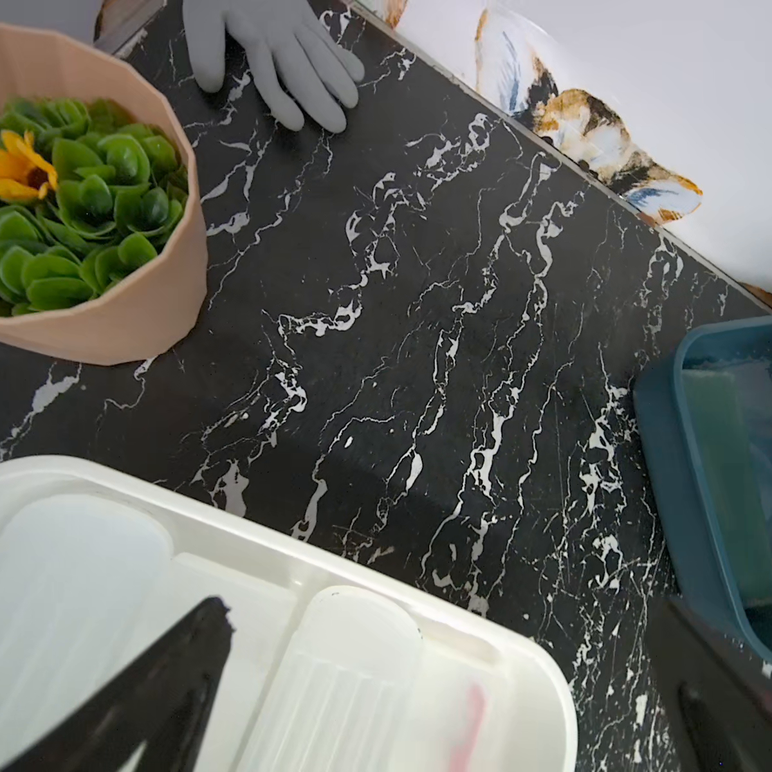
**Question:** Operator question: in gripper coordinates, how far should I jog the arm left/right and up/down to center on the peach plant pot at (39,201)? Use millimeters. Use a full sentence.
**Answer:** The alignment correction needed for the peach plant pot at (39,201) in gripper coordinates is 171 mm left and 67 mm up.

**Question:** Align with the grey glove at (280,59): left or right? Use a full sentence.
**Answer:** The grey glove at (280,59) is positioned to the gripper's left.

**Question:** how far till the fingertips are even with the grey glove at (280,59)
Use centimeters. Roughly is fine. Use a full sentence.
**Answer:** The forward offset of the grey glove at (280,59) from the gripper's fingertips along the gripper's axis is 36 cm.

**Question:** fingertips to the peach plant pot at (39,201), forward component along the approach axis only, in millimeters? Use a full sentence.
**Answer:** The gripper's remaining advance to be level with the peach plant pot at (39,201) is 133 mm.

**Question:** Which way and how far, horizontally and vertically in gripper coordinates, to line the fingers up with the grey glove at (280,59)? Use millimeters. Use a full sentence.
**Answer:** The in-plane displacement from the gripper axis to the grey glove at (280,59) amounts to 133 mm left and 145 mm up.

